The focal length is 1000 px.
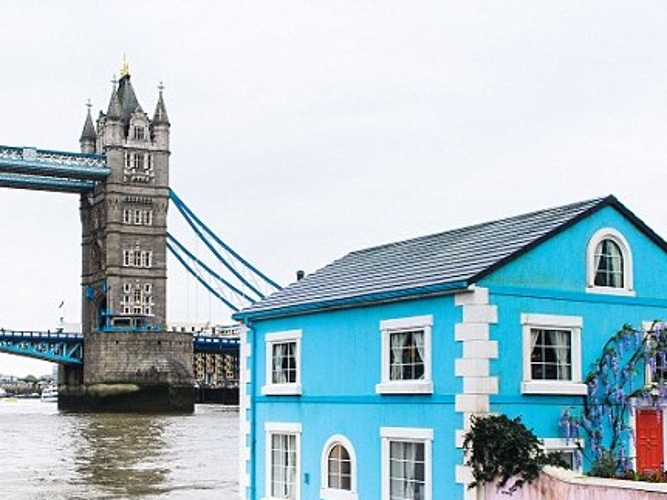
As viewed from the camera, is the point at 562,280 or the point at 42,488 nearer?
the point at 562,280

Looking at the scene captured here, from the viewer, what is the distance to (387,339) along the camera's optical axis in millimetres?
15139

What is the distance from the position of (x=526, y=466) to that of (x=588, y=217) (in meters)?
4.15

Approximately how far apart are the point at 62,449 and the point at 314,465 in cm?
3518

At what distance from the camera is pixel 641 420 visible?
49.3 ft

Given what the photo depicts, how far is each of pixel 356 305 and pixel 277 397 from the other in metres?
2.76

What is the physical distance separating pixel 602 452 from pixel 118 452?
1411 inches

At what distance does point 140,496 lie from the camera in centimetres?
2900

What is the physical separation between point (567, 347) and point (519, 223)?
230cm

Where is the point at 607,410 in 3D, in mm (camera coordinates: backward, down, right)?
(-14604, 2290, 3823)

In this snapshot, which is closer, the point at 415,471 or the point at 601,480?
the point at 601,480

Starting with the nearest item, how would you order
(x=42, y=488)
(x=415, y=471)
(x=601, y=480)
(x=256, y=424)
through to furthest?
(x=601, y=480)
(x=415, y=471)
(x=256, y=424)
(x=42, y=488)

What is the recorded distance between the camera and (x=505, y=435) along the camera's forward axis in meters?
12.9

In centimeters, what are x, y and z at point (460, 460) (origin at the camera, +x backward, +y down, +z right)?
(-1347, 280, 167)

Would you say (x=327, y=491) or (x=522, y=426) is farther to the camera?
(x=327, y=491)

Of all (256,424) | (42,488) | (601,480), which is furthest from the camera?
(42,488)

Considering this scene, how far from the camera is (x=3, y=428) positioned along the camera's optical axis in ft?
235

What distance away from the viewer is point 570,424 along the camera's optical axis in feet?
46.5

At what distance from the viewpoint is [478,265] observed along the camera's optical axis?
1401 centimetres

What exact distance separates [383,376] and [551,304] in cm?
260

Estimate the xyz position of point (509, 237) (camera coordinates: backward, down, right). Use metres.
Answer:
(-15.17, -0.16, 2.54)

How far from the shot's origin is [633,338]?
1504 centimetres

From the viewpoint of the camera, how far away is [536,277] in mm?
14325
